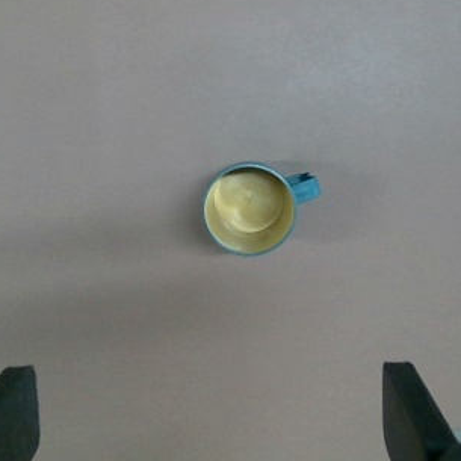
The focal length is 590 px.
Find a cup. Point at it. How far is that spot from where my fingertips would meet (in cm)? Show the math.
Where the fingertips would meet: pixel (211, 374), depth ≈ 16.4 cm
Cup: pixel (251, 203), depth ≈ 59.5 cm
Ahead = object depth - fingertip depth = 59.5 - 16.4 = 43.1 cm
Right of the fingertips ≈ 1.2 cm
Down from the fingertips ≈ -1.7 cm
Straight-line distance = √(ahead² + right² + down²) = √(43.1² + 1.2² + (-1.7)²) = 43.2 cm
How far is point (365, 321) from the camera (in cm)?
61.0
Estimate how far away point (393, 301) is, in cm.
60.9
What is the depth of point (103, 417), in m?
0.616
